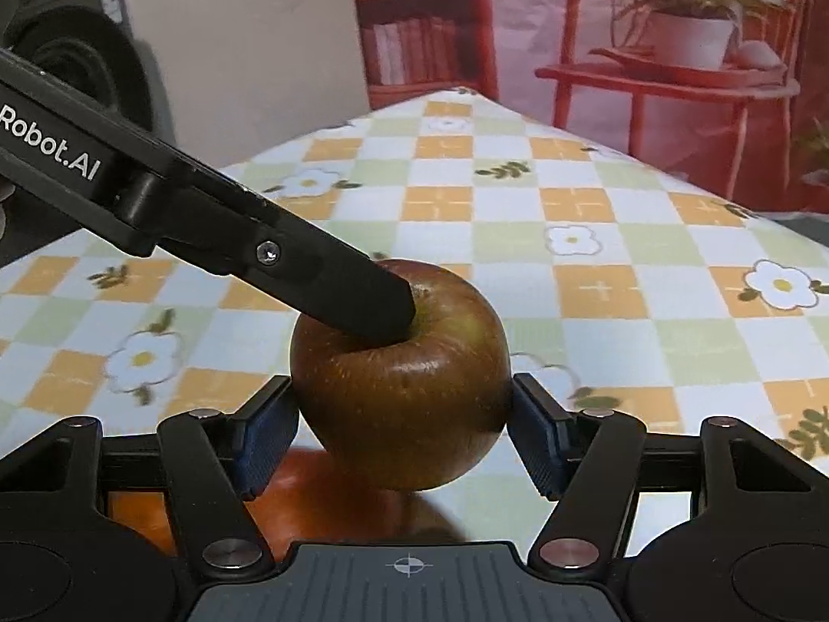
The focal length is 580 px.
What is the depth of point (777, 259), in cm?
35.1
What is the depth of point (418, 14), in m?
0.82
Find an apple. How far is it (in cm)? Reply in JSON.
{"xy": [413, 412], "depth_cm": 12.3}
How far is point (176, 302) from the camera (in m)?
0.38
